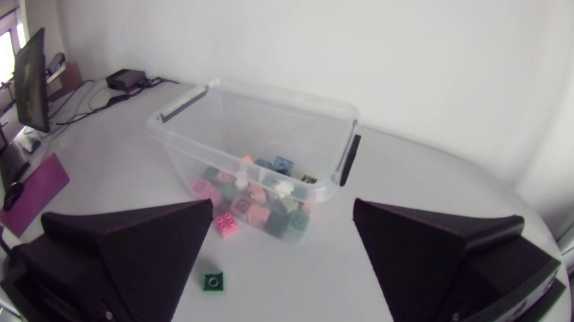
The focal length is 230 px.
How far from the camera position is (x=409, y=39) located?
424 millimetres

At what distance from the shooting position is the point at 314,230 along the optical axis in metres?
0.378

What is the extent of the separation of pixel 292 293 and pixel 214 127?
33.5cm

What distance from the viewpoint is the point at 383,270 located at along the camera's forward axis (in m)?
0.076

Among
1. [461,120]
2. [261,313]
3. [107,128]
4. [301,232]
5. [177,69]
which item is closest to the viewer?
[261,313]

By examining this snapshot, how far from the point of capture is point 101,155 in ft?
1.613

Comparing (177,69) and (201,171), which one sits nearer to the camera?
(201,171)

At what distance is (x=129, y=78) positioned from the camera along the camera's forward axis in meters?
0.774

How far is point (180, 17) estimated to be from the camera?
0.632m

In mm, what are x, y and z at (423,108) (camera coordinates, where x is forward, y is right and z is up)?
(510, 356, 131)

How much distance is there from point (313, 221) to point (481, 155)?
0.542m

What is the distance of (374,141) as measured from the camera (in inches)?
22.29

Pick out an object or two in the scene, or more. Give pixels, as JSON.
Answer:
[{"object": "dark maroon mat", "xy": [32, 194]}]

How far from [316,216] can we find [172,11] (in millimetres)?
822

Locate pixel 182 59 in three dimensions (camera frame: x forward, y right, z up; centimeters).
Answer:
(74.9, -40.0, 38.3)

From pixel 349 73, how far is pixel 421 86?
193 millimetres

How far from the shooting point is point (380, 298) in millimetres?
282

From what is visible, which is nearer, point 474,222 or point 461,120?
point 474,222
